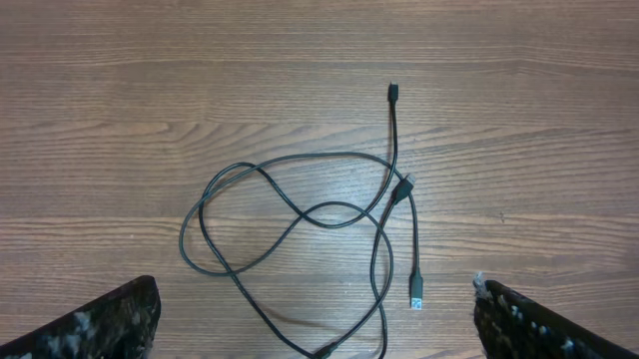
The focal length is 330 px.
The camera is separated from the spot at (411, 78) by 0.450 meters.
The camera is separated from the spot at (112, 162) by 0.410 meters.
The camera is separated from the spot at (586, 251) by 0.419 meters.
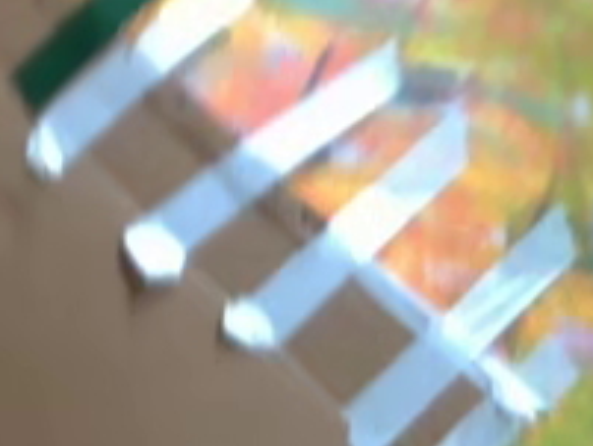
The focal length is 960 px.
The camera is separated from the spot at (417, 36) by 0.952 meters.
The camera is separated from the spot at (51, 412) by 0.819 meters.
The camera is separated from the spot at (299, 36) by 0.929 meters.
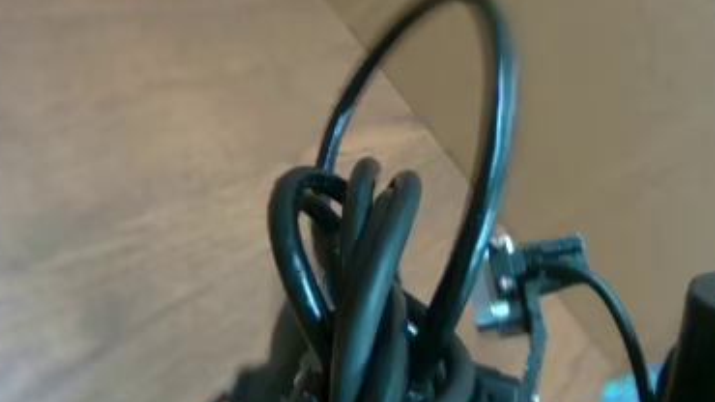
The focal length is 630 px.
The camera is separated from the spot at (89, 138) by 0.512 meters.
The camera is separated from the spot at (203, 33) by 0.675 meters.
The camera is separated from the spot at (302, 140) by 0.677 meters.
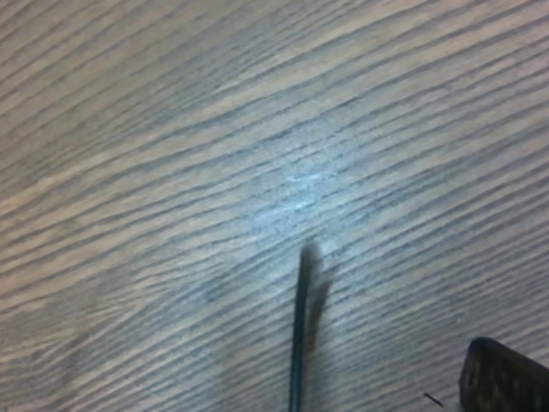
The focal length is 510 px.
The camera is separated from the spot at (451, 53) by 0.209 meters.
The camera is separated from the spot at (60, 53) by 0.237 meters.
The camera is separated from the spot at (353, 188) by 0.207 meters.
